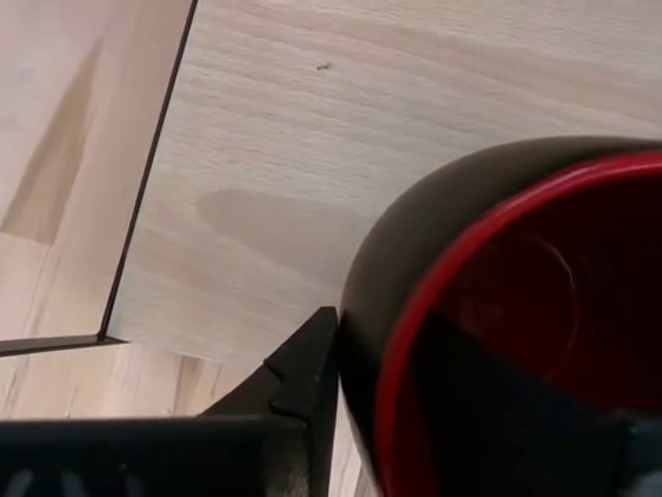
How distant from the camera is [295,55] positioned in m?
0.195

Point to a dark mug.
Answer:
(537, 304)

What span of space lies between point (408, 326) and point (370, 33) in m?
0.159

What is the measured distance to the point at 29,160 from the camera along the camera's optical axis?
241 mm

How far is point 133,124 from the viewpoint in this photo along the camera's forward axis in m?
0.242

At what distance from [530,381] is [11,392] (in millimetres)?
254

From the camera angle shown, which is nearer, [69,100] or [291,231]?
[291,231]

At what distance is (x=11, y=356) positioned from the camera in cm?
22.7

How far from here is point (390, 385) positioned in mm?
78

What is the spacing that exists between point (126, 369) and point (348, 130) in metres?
0.160

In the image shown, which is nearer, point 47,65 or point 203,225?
point 203,225

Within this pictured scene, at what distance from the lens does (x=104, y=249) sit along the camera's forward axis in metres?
0.233

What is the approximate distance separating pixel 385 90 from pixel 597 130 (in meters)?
0.090

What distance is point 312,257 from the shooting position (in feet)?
0.602

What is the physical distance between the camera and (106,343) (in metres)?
0.182

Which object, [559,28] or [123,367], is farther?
[123,367]

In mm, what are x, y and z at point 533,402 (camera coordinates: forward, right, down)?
(61, 28, 21)

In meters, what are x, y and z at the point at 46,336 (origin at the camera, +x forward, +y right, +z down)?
(0.229, -0.146, 0.045)
